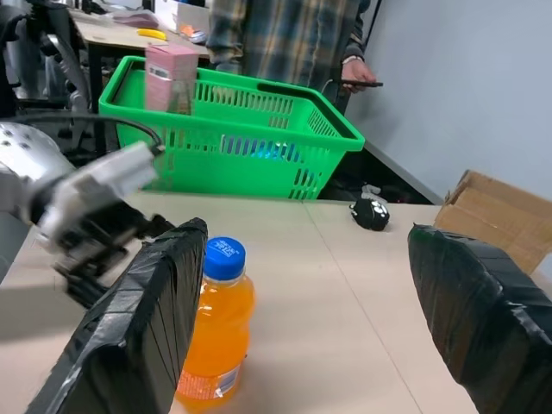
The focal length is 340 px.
(1) Depth to the surface at (519, 192), please. Use cm. A rough figure will do.
Solution: 51cm
(2) What is the range offset of the pale-pink carton located at (170, 78) behind the surface at (536, 229) (cm)? A rough figure will do.
Solution: 7cm
(3) how far away is the surface at (28, 197) from the camera in this shot
Use cm. A rough figure will do.
Solution: 25cm
